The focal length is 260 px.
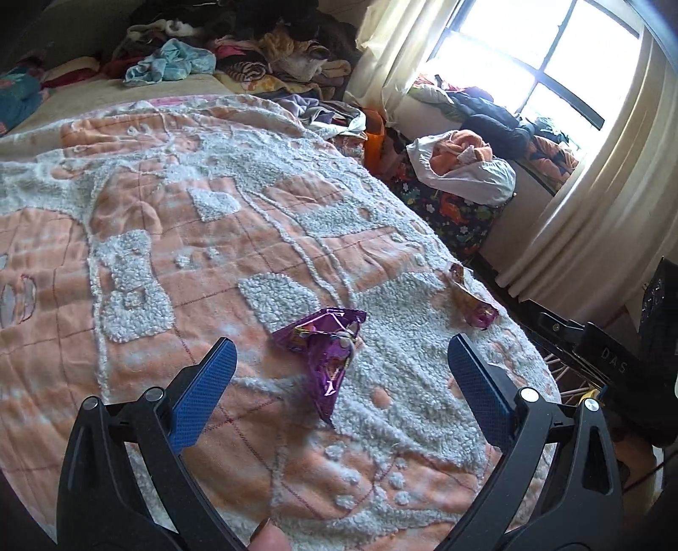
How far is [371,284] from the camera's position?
0.698 feet

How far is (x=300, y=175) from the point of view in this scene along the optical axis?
0.30m

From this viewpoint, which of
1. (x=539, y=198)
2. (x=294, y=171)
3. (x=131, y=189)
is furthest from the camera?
(x=539, y=198)

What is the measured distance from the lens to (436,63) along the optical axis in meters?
1.43

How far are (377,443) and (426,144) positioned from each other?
110.2cm

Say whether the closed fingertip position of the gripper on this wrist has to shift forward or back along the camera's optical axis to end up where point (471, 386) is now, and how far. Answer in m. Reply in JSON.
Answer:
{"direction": "back", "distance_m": 0.048}

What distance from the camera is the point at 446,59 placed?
4.529 feet

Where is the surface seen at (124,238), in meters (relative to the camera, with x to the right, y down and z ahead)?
(-0.166, -0.024, 0.151)

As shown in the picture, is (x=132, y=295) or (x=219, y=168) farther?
(x=219, y=168)

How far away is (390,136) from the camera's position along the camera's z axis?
4.751ft

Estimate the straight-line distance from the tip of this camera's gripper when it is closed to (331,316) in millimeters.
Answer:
29

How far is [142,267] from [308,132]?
38.7 centimetres

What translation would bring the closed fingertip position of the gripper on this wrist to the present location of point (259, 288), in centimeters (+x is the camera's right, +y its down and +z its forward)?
(-5.3, -2.3, 4.0)

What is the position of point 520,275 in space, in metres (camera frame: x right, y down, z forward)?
(0.902, 0.029, 1.072)

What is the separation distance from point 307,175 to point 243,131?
0.16 metres

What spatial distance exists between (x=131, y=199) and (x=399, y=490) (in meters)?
0.31

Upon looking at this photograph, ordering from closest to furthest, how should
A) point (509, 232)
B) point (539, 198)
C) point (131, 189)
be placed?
point (131, 189) → point (539, 198) → point (509, 232)

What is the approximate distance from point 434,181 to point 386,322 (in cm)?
86.4

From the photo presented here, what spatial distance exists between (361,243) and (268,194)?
0.11 m

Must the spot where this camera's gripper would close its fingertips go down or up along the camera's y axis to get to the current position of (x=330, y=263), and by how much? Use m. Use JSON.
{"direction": "up", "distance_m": 0.040}

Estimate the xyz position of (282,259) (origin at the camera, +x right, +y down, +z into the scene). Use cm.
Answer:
(-4.3, -0.8, 19.5)

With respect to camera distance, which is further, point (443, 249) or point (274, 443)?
point (443, 249)

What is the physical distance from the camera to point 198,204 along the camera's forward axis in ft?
0.66

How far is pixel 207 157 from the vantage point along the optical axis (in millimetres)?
274

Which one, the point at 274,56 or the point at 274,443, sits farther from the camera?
the point at 274,56

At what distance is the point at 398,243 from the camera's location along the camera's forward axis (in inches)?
10.61

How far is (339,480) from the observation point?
0.10m
